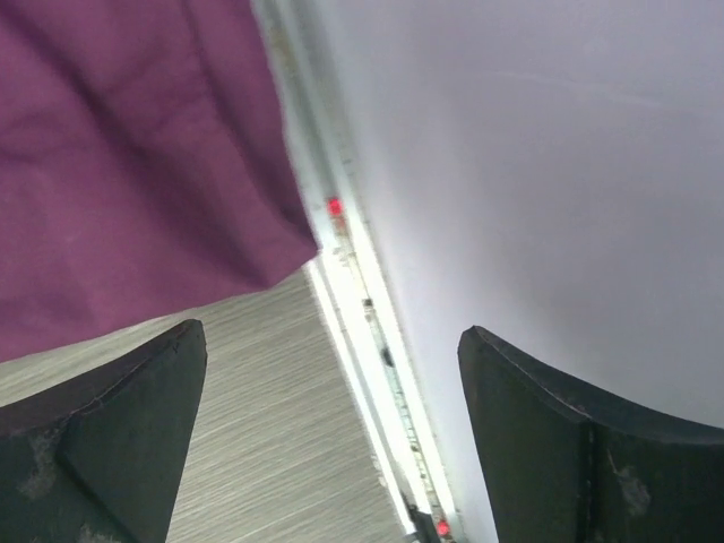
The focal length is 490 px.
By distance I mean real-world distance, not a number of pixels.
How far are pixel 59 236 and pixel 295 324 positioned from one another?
0.115m

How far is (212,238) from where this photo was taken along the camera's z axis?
0.224m

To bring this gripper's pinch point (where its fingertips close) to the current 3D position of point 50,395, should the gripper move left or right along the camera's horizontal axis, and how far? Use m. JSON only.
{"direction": "left", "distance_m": 0.049}

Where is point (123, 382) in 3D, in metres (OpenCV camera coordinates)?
(-0.047, 0.022, 0.094)

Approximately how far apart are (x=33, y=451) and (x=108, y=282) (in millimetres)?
171

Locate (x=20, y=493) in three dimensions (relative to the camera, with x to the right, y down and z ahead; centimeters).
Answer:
(-4.5, 2.9, 6.1)

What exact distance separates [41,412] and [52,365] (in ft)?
0.559

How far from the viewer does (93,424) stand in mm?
80

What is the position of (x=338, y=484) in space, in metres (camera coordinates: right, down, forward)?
(-0.014, 0.124, 0.282)

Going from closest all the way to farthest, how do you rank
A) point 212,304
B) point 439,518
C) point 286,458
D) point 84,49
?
point 84,49
point 212,304
point 286,458
point 439,518

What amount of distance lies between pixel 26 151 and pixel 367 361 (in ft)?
0.613

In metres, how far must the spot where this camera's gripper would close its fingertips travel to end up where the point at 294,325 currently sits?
0.105

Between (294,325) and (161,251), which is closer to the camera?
(161,251)

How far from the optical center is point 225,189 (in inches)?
8.76

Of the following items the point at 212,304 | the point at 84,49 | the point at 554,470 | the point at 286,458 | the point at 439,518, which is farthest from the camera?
the point at 439,518

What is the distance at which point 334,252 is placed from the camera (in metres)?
0.245

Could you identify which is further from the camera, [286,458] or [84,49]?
[286,458]

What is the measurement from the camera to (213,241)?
0.736 feet

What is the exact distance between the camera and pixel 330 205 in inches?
9.35

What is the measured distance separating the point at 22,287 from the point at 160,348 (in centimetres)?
13.4

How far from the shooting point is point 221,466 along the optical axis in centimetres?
25.8

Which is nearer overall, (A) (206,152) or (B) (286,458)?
(A) (206,152)

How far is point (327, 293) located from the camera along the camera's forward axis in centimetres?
25.1

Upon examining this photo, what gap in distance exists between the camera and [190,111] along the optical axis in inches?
8.32

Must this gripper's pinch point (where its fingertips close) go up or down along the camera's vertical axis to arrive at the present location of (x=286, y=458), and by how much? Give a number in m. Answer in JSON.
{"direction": "down", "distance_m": 0.084}

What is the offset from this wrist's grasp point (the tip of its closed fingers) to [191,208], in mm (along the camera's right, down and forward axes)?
(-67, -48, 70)

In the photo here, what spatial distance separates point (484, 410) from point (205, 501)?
0.199 metres
